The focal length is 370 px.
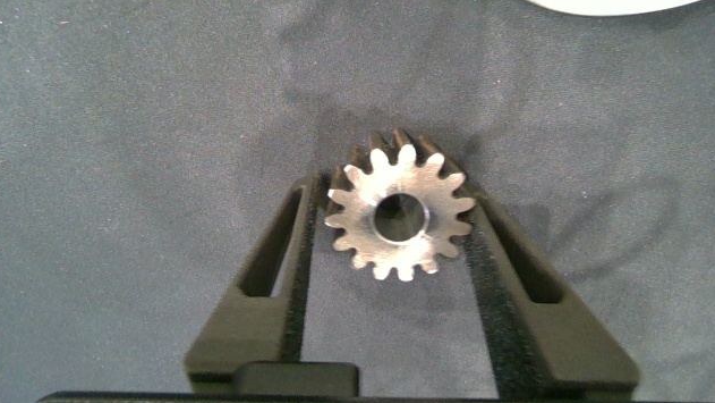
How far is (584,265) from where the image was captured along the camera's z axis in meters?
0.138

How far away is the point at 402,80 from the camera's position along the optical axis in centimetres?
11.3

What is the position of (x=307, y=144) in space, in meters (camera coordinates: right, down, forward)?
(-0.016, -0.019, 0.121)

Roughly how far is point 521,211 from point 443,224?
0.130ft

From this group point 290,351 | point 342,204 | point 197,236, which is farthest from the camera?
point 197,236

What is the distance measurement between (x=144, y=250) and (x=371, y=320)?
0.298 feet

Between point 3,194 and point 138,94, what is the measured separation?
0.065 metres

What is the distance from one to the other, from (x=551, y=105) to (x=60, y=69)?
0.507ft

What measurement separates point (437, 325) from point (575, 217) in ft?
0.215

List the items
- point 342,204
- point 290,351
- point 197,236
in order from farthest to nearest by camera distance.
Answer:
point 197,236 > point 342,204 > point 290,351

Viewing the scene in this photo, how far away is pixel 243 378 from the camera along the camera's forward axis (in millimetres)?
61

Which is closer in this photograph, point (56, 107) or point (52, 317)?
point (56, 107)

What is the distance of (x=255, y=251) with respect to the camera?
89mm

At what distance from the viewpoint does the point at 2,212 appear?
131 millimetres

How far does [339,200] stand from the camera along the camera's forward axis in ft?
0.343

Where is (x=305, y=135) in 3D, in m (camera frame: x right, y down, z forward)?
(-0.017, -0.021, 0.120)

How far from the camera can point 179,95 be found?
116mm

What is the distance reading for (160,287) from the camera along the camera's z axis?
0.142 metres

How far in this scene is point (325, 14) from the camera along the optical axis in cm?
10.7

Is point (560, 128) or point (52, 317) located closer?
point (560, 128)

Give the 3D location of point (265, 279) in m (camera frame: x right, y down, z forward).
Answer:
(-0.022, 0.019, 0.088)

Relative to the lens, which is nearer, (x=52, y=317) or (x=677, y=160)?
(x=677, y=160)

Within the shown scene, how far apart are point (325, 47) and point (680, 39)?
10.6 cm
